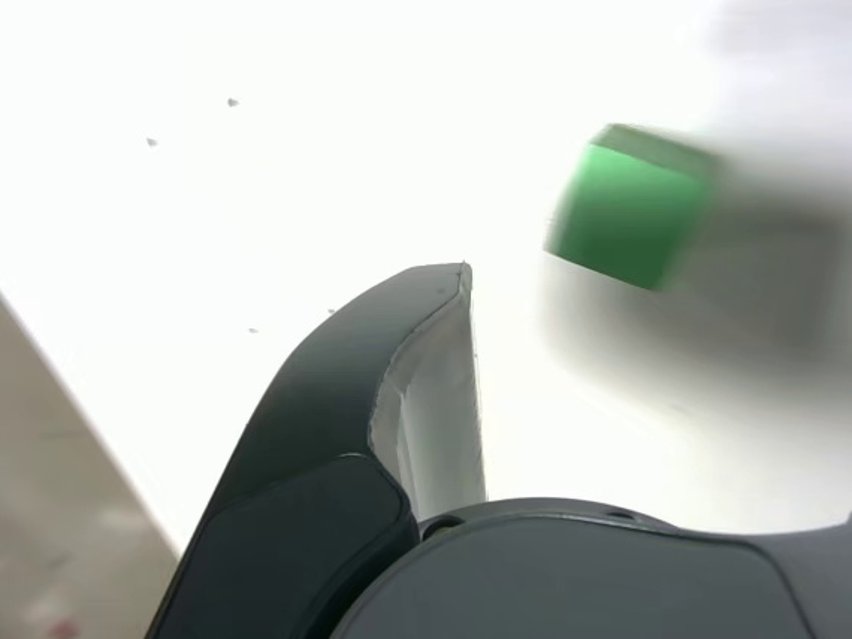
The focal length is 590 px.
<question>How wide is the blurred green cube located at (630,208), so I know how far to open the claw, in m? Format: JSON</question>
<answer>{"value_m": 0.040}</answer>
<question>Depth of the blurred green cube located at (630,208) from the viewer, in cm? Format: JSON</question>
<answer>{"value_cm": 18.3}</answer>
